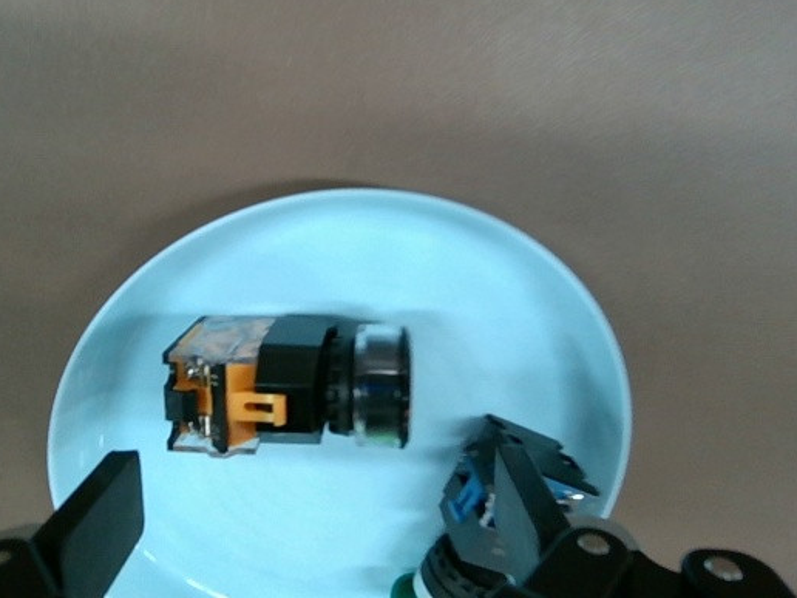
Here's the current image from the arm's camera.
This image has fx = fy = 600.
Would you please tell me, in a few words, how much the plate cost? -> Sorry, I can't tell.
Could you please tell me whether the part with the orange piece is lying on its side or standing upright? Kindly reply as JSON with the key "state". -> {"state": "lying on its side"}
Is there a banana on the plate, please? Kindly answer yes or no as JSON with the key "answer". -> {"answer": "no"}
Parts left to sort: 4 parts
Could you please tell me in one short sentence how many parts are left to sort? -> There are 4 parts left to sort.
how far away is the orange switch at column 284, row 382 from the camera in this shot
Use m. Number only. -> 0.159
